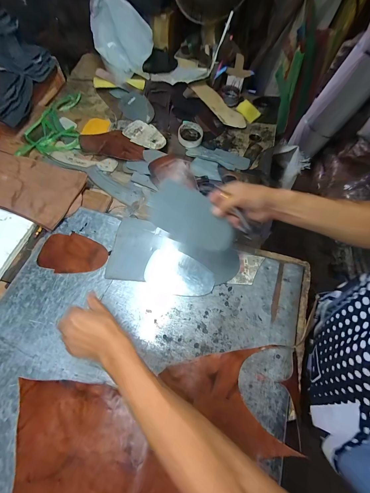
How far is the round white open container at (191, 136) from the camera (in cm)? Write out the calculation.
Endpoints: (188, 121), (188, 148)
True span: about 9.6 cm
Span in the image = 148 - 121 = 27 px
Focal length: about 220 px
Depth = focal length * true span / span in the image = 220 * 9.6 / 27 = 78.2 cm
